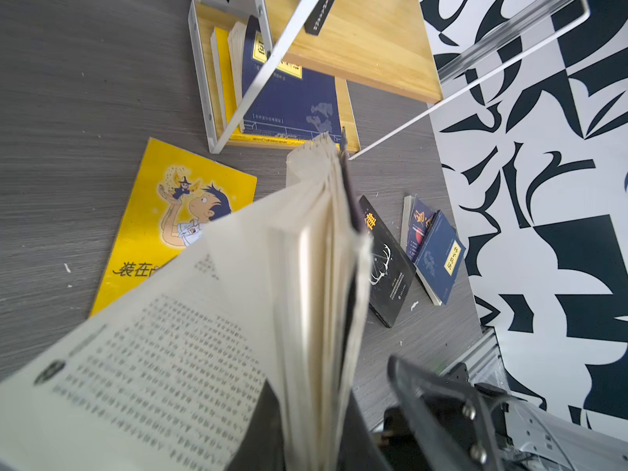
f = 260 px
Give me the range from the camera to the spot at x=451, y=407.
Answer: 17.1 cm.
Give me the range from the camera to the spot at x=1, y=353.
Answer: 23.3 cm.
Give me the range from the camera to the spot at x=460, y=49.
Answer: 74.6 cm.
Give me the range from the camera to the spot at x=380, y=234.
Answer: 55.2 cm.
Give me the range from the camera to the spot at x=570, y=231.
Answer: 65.5 cm.
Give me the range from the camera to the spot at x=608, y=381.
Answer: 64.3 cm.
